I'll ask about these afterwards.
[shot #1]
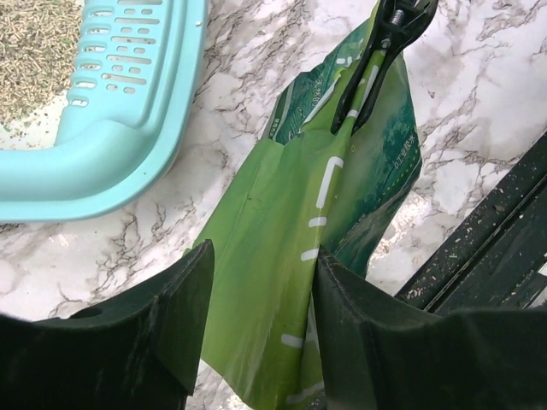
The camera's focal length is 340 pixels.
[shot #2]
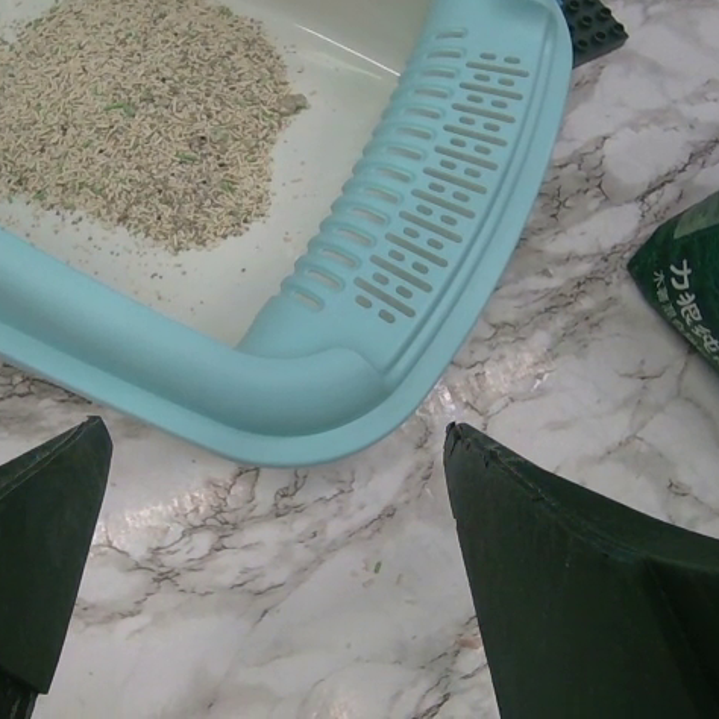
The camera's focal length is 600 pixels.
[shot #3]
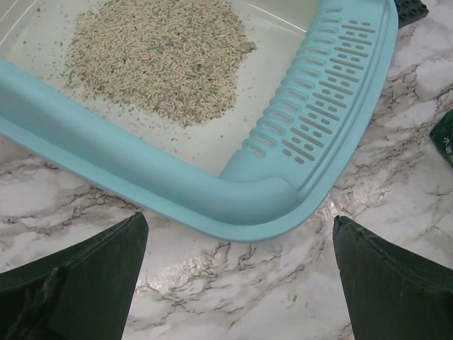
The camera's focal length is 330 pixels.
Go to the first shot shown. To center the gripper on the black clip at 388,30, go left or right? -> right
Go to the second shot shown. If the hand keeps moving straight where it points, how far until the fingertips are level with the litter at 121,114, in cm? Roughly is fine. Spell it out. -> thirty centimetres
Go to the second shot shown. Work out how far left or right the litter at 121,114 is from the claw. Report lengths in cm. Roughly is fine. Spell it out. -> eleven centimetres to the left
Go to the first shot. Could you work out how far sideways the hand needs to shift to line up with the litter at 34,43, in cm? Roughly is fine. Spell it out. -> twenty-two centimetres to the left
